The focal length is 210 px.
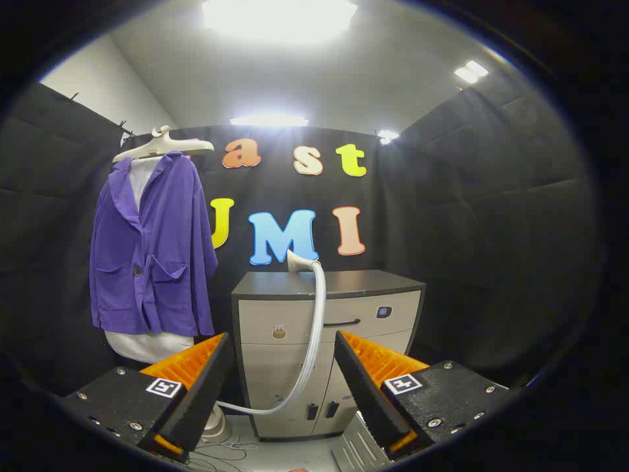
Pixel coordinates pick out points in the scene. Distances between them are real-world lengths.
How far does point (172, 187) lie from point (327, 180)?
0.88m

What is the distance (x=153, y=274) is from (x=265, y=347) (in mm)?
346

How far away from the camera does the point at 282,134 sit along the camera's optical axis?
1217 mm

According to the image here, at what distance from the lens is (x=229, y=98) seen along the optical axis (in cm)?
238.1

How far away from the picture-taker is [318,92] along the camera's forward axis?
2.39 metres

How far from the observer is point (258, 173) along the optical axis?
113.5 cm

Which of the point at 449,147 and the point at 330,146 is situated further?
the point at 330,146

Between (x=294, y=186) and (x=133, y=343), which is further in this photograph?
(x=294, y=186)

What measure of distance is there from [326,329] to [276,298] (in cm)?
16.0

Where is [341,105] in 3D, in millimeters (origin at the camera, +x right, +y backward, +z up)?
(506, -2704, 2273)

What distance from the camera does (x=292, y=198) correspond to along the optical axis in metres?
1.14

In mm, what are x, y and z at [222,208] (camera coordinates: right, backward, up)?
(-483, -1056, 171)

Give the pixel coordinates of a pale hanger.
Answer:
(164, 145)

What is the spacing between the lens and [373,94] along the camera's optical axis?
234.0 cm

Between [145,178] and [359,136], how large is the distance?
4.235 feet

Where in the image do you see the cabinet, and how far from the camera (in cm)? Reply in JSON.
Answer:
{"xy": [366, 283], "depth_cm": 60.3}

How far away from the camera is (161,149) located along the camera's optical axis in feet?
1.59

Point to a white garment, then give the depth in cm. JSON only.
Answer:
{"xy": [146, 345], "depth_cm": 35.1}

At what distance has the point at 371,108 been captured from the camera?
2.69 m

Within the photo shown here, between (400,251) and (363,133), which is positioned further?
(363,133)
